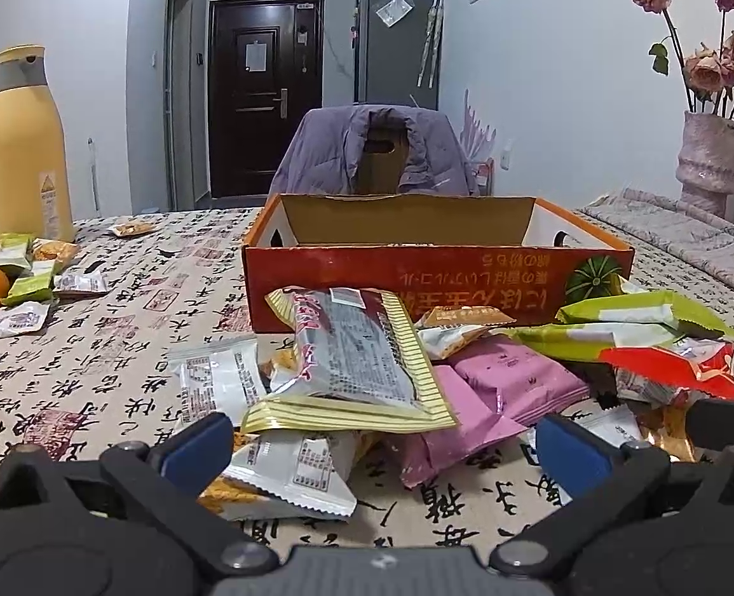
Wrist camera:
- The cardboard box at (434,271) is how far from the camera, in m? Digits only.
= 0.354
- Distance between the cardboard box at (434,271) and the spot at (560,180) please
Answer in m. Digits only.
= 1.410
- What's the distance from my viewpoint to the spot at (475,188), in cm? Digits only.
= 140.6
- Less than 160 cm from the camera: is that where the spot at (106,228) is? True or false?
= true
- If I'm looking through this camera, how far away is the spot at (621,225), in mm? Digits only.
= 732
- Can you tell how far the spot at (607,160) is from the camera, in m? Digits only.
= 1.261
